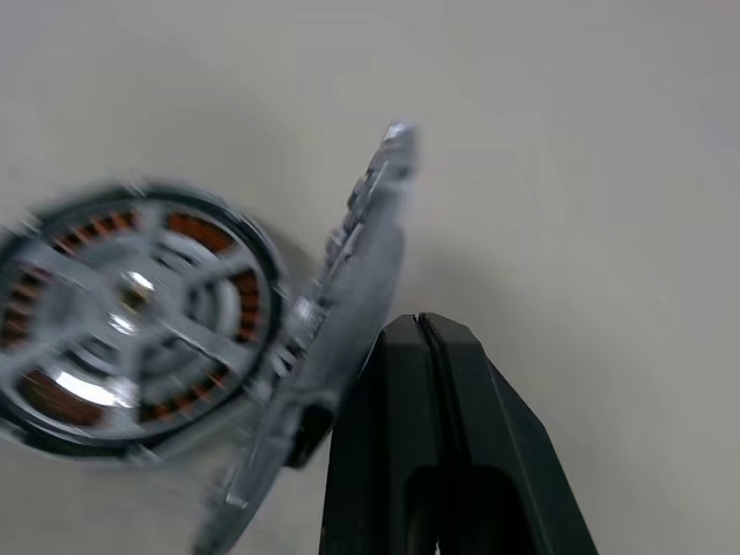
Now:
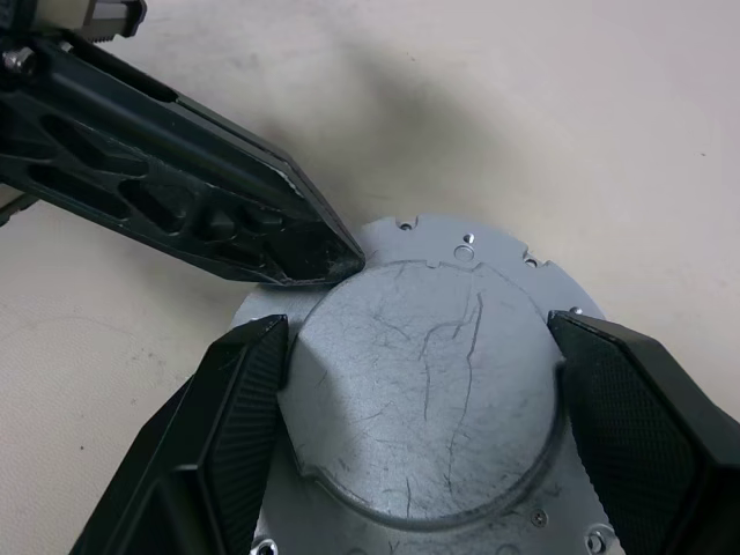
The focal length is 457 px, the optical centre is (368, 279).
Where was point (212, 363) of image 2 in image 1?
on the gripper
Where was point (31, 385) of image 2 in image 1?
out of view
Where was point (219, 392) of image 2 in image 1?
on the gripper
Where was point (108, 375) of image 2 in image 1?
out of view
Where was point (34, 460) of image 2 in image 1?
out of view
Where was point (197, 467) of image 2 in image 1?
on the gripper
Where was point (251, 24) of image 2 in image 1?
out of view
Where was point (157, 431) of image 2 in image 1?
on the gripper
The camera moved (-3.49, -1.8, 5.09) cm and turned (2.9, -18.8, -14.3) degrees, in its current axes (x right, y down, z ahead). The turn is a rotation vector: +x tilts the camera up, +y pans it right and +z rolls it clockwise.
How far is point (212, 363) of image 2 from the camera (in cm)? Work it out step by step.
Same point in image 1: it moves with the camera, so can't triangulate
Estimated depth ≈ 7.3 cm
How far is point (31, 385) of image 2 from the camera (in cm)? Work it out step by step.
Same point in image 1: out of view, so can't triangulate
Estimated depth ≈ 12.2 cm
